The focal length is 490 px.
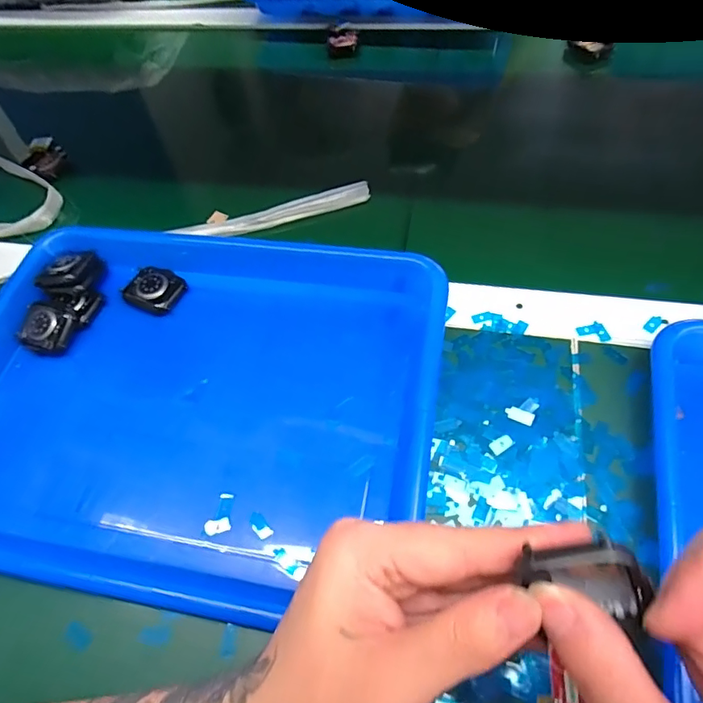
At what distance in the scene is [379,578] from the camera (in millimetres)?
173

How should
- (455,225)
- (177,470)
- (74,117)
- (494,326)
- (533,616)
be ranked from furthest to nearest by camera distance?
(74,117)
(455,225)
(494,326)
(177,470)
(533,616)

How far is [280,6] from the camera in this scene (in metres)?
0.594

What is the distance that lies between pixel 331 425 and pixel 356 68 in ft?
1.591

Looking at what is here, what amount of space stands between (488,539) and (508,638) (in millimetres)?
30

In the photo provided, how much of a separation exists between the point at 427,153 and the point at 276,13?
0.451m

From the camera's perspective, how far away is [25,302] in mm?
368

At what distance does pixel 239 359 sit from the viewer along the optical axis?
349 mm

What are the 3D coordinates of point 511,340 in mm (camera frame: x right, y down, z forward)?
(113, -8, 343)

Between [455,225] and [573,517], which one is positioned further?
[455,225]

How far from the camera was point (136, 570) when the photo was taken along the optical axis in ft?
0.915

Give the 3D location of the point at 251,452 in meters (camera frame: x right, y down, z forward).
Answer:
(-0.065, 0.066, 0.316)

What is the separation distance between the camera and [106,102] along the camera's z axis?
60.56 inches

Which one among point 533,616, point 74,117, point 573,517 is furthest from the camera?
point 74,117

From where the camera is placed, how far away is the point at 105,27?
64.1cm

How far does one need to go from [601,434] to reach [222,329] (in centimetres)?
26.7

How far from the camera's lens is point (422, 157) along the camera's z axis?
3.247 ft

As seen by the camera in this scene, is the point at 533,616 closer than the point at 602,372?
Yes

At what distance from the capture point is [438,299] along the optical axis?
0.334 metres

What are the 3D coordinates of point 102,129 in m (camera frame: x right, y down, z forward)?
(-0.799, -0.713, 1.558)

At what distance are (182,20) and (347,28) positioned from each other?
22.3cm

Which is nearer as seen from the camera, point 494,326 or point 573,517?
point 573,517

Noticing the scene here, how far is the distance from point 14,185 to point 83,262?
0.639 feet
